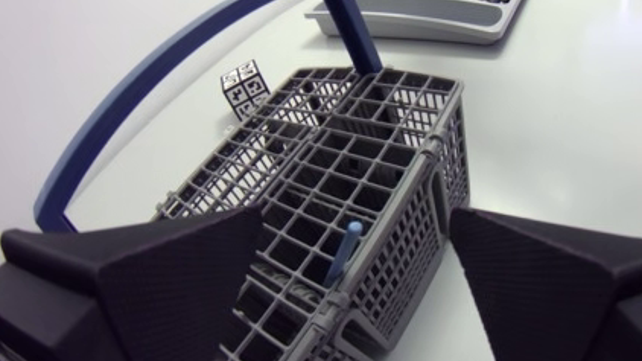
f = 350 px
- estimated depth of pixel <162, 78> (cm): 12.9
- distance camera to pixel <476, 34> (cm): 38.9
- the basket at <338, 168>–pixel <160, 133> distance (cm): 50.5
